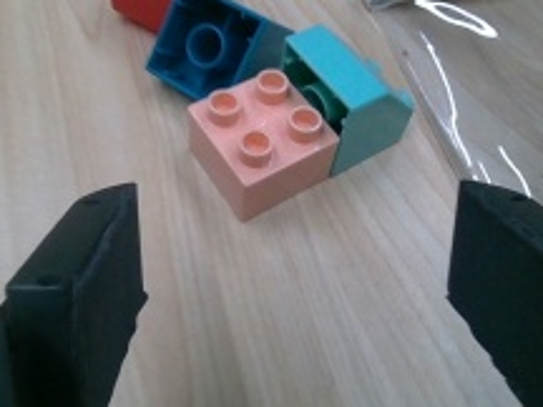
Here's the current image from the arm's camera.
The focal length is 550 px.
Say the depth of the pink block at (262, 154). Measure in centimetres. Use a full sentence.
The photo places the pink block at (262, 154) at a depth of 14.1 cm.

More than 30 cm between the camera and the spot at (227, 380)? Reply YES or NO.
NO

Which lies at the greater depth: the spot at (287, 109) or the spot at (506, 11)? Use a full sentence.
Checking the spot at (287, 109) against the spot at (506, 11), the farther from the camera turns out to be the spot at (506, 11).

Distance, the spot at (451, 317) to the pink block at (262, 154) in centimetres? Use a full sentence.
The vector from the spot at (451, 317) to the pink block at (262, 154) has a length of 6.6 cm.

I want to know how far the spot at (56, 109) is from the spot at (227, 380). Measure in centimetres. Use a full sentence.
The spot at (227, 380) lies at a distance from the spot at (56, 109) of about 10.1 cm.

